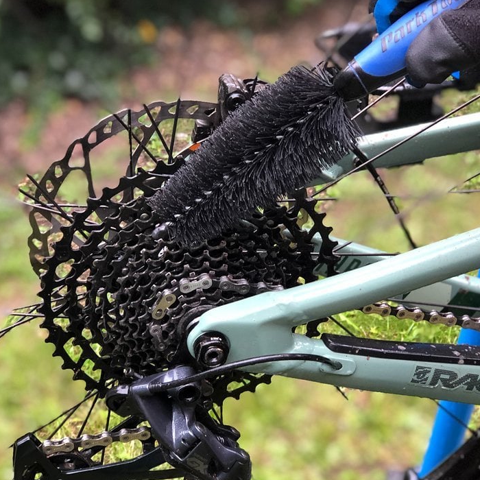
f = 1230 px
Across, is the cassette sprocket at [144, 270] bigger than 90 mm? Yes
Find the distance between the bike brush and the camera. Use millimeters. 765 mm
